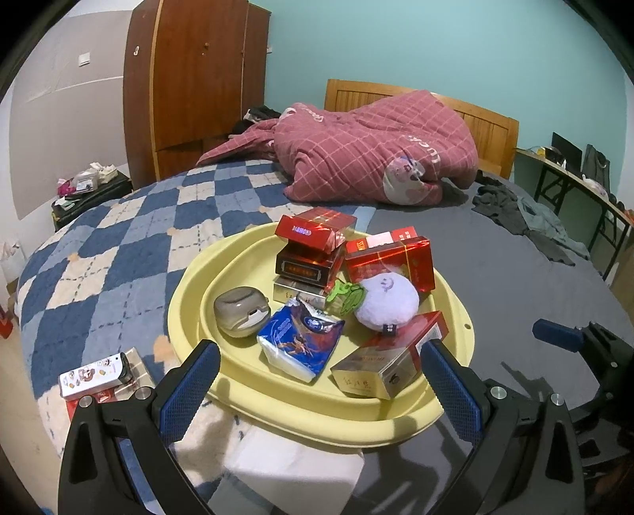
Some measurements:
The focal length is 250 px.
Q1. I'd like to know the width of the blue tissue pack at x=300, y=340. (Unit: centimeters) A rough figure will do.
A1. 6

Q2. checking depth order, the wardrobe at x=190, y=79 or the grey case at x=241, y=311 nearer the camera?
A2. grey case

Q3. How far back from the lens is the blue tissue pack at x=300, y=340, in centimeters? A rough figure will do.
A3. 19

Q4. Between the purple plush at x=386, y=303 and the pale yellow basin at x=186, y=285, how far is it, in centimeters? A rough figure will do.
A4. 18

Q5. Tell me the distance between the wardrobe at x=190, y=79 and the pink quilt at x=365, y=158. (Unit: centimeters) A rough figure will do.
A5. 128

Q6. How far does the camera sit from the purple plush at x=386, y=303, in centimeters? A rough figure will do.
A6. 19

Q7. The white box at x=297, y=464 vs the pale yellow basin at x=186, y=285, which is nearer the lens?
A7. white box

